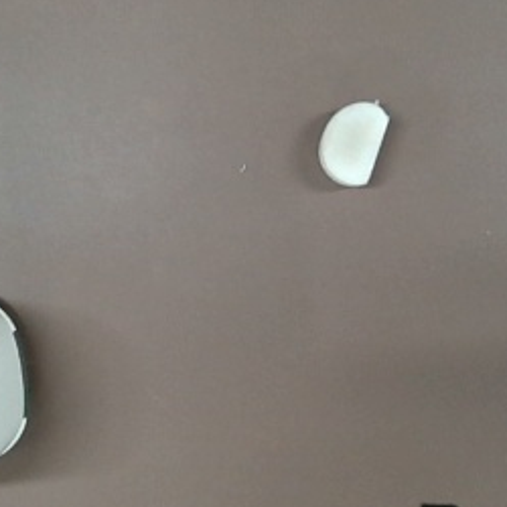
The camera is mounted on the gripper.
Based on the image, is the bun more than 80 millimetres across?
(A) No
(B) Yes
A

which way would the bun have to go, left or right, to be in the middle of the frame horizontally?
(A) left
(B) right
A

